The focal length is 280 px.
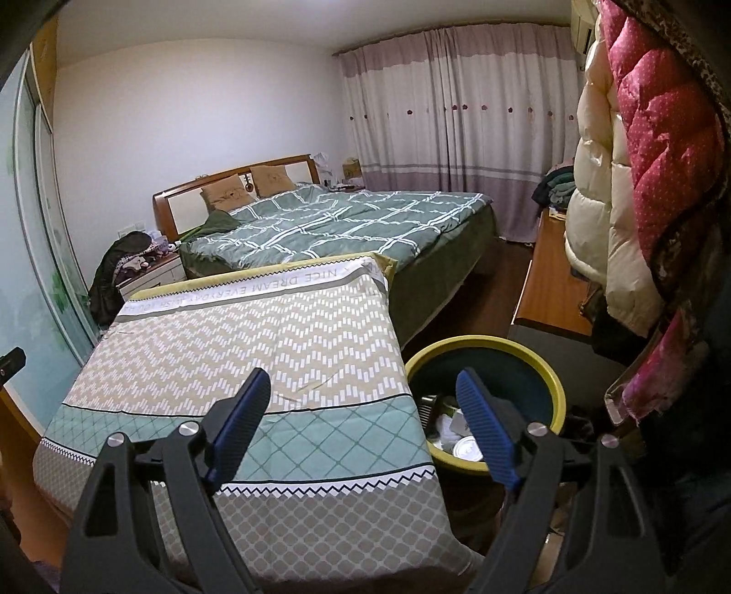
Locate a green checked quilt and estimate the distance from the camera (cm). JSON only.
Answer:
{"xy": [337, 220], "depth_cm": 170.4}

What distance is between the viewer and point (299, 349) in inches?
14.70

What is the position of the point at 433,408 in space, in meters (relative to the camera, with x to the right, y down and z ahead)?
(0.106, 0.163, 0.390)

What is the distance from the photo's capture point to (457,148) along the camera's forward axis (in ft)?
8.626

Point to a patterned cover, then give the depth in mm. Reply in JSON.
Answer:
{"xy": [256, 347], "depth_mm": 384}

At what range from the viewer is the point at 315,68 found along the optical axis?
8.925 ft

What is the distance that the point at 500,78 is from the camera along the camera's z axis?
1.938 meters

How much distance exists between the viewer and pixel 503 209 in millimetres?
2603

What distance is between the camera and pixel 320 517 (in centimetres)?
17.5

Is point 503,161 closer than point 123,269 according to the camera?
No

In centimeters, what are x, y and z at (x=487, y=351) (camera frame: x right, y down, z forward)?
(19.9, 8.2, 41.3)

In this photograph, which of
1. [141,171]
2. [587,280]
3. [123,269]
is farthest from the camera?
[141,171]

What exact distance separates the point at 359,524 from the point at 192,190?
2741 mm

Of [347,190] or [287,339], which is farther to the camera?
[347,190]

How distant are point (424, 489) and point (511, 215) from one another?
3.016 metres

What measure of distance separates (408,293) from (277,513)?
98.5 cm

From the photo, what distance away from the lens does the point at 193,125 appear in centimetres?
193.8

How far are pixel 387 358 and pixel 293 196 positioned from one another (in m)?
2.568

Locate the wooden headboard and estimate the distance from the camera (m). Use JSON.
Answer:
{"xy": [164, 213], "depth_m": 1.936}

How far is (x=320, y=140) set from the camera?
10.387 ft
